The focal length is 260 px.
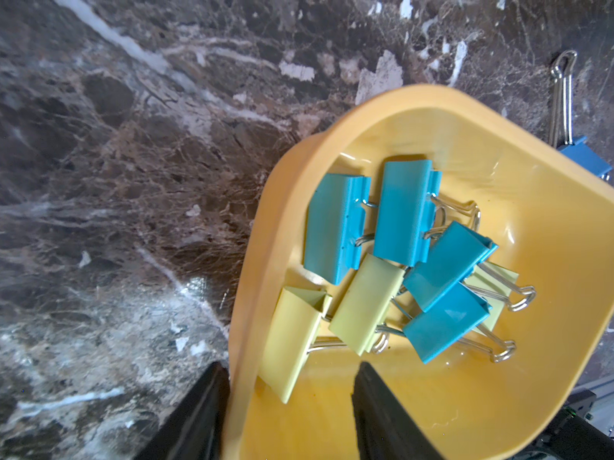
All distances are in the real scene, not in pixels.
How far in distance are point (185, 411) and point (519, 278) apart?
0.239 meters

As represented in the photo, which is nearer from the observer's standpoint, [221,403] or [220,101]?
[221,403]

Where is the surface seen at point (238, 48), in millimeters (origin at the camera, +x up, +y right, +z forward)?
(73, -30, 109)

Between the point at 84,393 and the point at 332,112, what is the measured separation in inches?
7.09

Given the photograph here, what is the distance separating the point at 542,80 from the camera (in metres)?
0.194

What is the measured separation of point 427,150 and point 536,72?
140mm

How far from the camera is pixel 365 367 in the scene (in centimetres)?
9.1

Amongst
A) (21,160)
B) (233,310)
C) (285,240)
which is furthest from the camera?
(233,310)

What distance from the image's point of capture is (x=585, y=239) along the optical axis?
0.173 m

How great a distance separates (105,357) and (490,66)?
269mm

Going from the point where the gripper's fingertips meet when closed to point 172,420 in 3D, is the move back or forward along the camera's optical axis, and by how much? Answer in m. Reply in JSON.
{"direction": "back", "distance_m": 0.029}

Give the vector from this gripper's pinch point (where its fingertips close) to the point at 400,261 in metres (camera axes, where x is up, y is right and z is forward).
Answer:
(0.034, 0.054, 0.044)

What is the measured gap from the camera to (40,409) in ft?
0.372

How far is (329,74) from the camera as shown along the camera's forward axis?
12.8 cm

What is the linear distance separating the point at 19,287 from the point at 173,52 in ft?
0.360

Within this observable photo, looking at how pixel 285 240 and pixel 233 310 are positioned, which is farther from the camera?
pixel 233 310

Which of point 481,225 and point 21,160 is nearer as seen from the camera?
point 21,160

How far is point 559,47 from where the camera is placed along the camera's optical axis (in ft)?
0.632

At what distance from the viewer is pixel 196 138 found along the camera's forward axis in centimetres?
11.1

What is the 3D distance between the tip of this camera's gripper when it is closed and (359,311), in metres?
0.068

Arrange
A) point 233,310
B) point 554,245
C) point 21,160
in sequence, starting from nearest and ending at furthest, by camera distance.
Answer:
point 21,160 < point 233,310 < point 554,245

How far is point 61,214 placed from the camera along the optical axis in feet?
0.322

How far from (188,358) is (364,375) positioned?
3.94 inches

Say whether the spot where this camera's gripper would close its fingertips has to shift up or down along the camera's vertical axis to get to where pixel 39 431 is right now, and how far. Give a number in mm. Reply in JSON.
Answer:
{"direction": "down", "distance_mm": 40}

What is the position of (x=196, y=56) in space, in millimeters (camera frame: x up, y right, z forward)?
(67, -46, 103)

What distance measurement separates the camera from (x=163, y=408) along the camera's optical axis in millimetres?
139

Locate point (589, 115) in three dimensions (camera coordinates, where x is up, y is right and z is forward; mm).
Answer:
(90, 236, 230)
